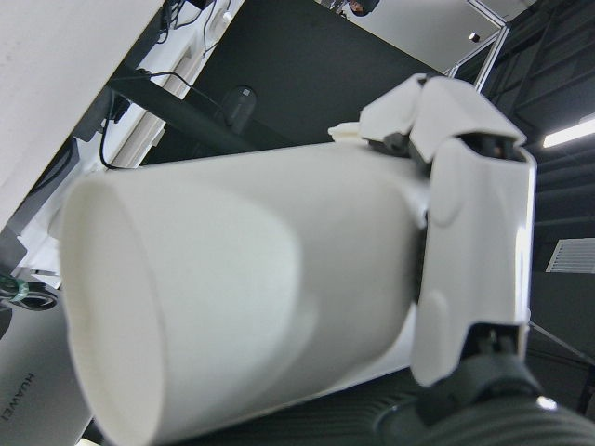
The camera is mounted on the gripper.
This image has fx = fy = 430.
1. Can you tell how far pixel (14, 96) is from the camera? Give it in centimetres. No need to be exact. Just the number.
27
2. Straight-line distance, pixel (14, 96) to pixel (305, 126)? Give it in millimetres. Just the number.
398
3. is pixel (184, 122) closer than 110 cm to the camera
yes
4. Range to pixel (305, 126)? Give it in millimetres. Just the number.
618
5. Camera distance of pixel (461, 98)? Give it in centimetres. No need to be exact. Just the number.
11
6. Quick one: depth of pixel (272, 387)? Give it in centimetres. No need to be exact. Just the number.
11
